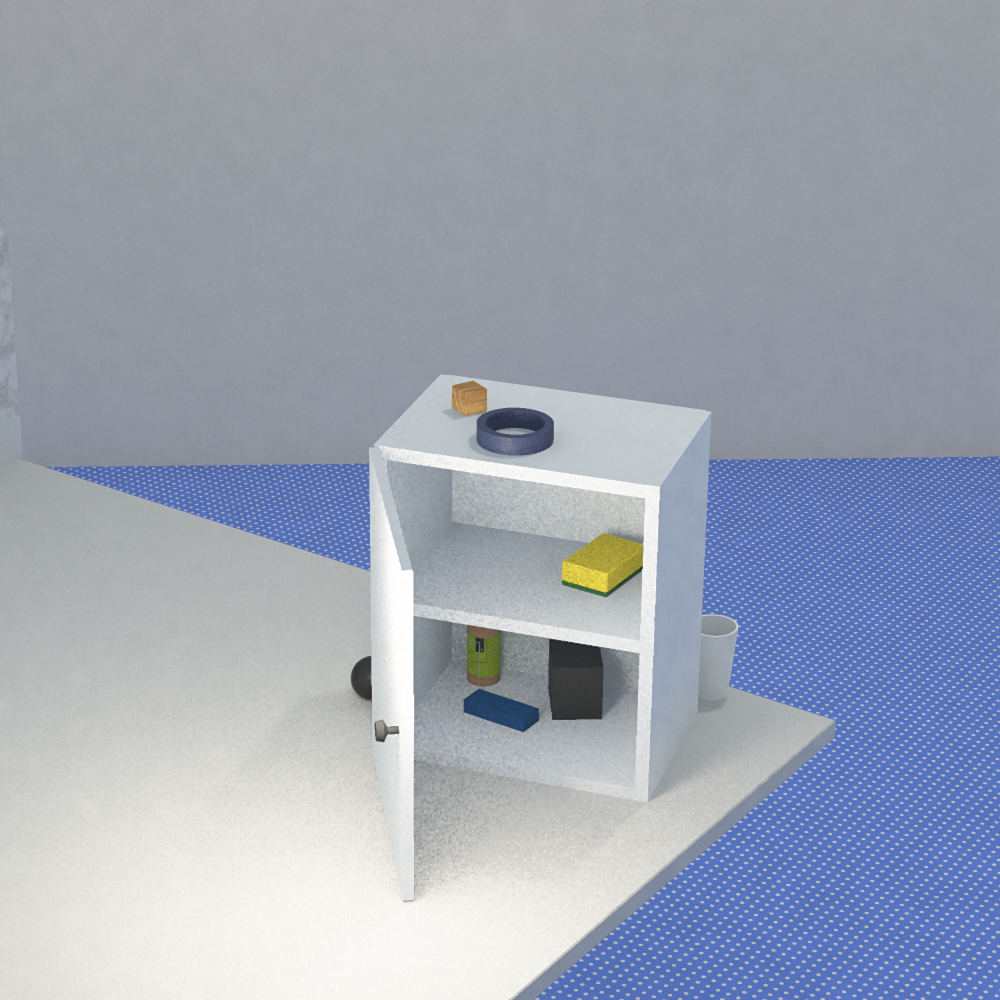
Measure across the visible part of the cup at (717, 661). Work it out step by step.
Physical size ≈ 11.7 cm
Opposite edges: (716, 699), (720, 615)
Size in pixels = √((720 - 716)² + (699 - 615)²) = 84 px
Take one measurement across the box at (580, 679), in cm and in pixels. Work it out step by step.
Physical size ≈ 7.3 cm
Opposite edges: (548, 678), (602, 680)
Size in pixels = √((602 - 548)² + (680 - 678)²) = 54 px
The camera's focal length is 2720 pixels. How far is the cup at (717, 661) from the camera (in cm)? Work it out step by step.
Depth = focal length · physical size / size in pixels = 2720 · 11.7 / 84 = 378.9 cm
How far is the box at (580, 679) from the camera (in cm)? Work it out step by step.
Depth = focal length · physical size / size in pixels = 2720 · 7.3 / 54 = 367.7 cm
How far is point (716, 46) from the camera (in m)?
5.811
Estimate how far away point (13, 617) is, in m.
3.998
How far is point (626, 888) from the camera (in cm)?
335.7
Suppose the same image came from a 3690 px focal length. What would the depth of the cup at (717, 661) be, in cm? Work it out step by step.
Depth = focal length · physical size / size in pixels = 3690 · 11.7 / 84 = 514.0 cm
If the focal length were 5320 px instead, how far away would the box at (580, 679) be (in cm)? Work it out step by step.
Depth = focal length · physical size / size in pixels = 5320 · 7.3 / 54 = 719.2 cm
